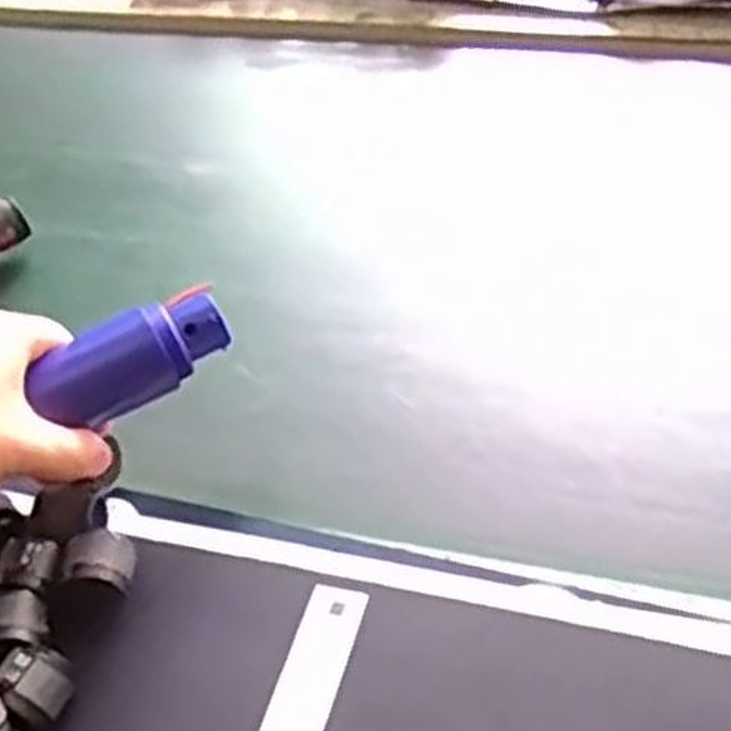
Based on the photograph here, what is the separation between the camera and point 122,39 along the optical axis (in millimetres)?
798

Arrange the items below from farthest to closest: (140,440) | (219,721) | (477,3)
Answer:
(477,3) > (140,440) > (219,721)

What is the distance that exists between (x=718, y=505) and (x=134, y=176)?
1.333 ft

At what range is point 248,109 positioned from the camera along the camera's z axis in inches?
28.55

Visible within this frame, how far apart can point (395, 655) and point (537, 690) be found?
0.190 ft

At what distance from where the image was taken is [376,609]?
17.51 inches

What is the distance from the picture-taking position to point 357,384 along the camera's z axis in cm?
55.0

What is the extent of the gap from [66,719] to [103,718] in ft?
0.047

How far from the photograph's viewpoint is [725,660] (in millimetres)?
407

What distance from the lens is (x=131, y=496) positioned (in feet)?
1.659

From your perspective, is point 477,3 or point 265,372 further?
point 477,3

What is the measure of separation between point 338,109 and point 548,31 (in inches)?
6.22

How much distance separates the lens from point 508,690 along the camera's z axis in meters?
0.413

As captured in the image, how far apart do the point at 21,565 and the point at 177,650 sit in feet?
0.250

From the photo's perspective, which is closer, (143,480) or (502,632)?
(502,632)

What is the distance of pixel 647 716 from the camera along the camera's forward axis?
0.397 m

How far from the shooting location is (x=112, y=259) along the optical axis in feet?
2.103

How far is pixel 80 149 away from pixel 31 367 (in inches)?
11.22

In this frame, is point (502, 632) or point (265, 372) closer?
point (502, 632)

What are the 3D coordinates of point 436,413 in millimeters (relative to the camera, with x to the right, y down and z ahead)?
(35, 24, 535)

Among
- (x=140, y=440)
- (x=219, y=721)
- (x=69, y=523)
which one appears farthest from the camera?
(x=140, y=440)

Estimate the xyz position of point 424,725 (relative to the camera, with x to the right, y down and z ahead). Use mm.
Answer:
(22, 137, 409)

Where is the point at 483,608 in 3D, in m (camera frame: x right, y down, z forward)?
(0.048, 0.099, 0.436)
